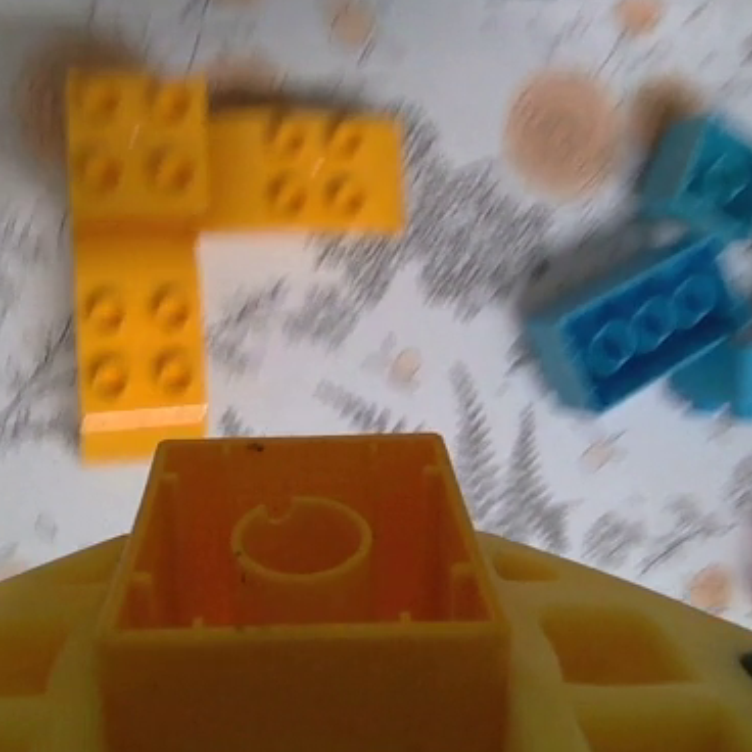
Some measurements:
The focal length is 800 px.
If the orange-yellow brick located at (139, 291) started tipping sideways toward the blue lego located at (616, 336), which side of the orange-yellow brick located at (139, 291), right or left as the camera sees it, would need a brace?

right

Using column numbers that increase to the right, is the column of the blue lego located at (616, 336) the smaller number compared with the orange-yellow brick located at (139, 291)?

no

